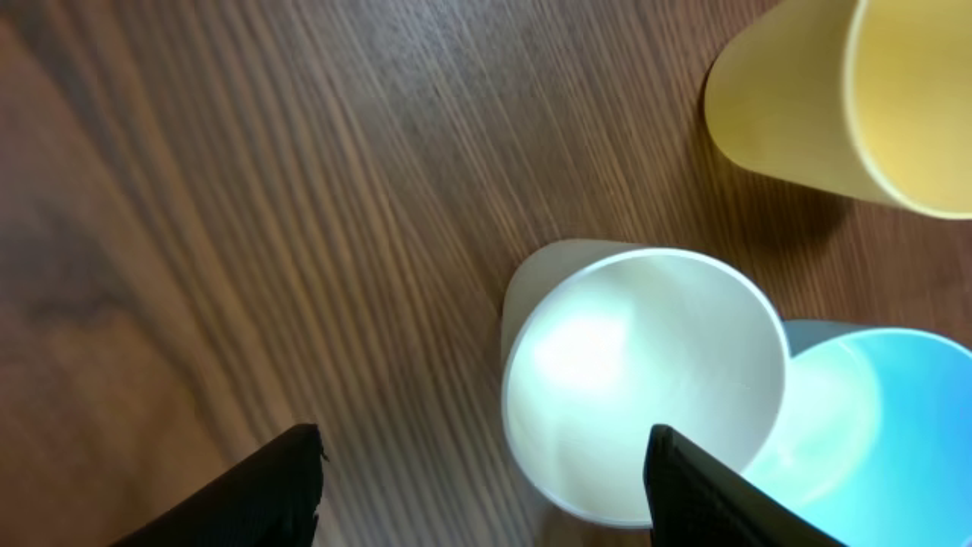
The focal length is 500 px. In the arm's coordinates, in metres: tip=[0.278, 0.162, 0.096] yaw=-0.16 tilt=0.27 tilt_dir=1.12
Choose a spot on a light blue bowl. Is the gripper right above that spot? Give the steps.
Light blue bowl: pixel (896, 499)
Spot straight below the gripper: (464, 303)
Error right in the picture ≈ 0.187 m
Error up in the picture ≈ -0.084 m
Picture right, in the arm's axes = (cos(yaw), sin(yaw)) = (cos(-0.16), sin(-0.16)) = (0.987, -0.159)
Picture up, in the arm's axes = (-sin(yaw), cos(yaw)) = (0.159, 0.987)
Move = error right × picture right + error up × picture up = 0.187 × (0.987, -0.159) + (-0.084) × (0.159, 0.987) = (0.171, -0.113) m
Target = tip + move = (0.278, 0.162) + (0.171, -0.113) = (0.449, 0.049) m
Distance to move = √(0.171² + (-0.113)²) = 0.205 m
Lined up (within 0.02 m)? 0.205 ≥ 0.02, so no
